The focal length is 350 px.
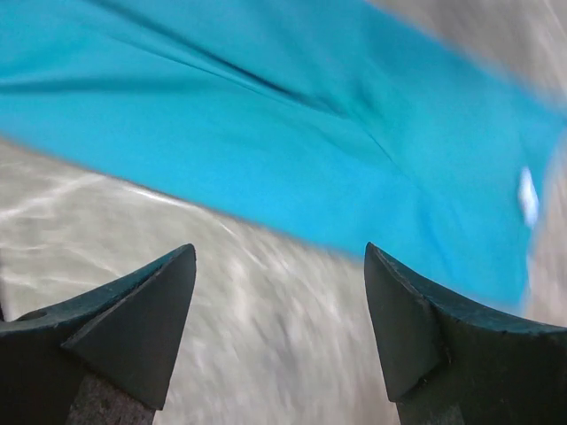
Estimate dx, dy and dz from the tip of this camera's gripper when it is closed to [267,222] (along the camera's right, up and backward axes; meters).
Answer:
(-0.014, 0.009, -0.139)

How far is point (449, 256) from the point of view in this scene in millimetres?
307

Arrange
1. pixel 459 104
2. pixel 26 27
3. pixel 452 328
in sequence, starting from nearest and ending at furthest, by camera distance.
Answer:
pixel 452 328
pixel 26 27
pixel 459 104

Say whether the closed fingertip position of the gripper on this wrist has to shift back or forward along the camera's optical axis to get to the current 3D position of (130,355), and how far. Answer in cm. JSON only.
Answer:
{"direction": "back", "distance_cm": 5.9}

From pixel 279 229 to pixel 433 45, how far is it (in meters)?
0.216

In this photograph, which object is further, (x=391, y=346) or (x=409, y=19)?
(x=409, y=19)

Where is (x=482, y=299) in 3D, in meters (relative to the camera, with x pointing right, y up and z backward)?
(0.175, -0.081, -0.315)

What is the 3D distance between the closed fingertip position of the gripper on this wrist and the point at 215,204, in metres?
0.144

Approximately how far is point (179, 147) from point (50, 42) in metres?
0.119

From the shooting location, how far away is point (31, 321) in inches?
2.75

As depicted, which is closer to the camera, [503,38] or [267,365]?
[267,365]

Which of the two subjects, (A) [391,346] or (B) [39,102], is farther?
(B) [39,102]

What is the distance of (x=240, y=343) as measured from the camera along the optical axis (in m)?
0.287

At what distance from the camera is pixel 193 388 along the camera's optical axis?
0.281 meters

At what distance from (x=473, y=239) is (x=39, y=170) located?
1.185ft

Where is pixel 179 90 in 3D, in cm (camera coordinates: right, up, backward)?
(-8.8, 9.5, -27.4)

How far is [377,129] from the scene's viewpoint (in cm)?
30.0

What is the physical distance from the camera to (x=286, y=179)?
11.37 inches

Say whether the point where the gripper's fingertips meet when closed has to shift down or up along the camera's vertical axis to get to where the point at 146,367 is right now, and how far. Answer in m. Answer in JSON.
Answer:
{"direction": "down", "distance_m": 0.027}

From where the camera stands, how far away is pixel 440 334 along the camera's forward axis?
7.2 centimetres

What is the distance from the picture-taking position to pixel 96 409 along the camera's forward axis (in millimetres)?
77

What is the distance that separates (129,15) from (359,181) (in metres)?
0.225

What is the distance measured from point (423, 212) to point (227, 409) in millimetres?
235

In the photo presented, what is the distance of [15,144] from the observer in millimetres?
258

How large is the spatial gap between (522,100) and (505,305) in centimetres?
19.3

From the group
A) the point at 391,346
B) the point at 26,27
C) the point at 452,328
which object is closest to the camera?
the point at 452,328

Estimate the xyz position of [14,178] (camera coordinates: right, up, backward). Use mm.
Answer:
(-207, 24, -258)
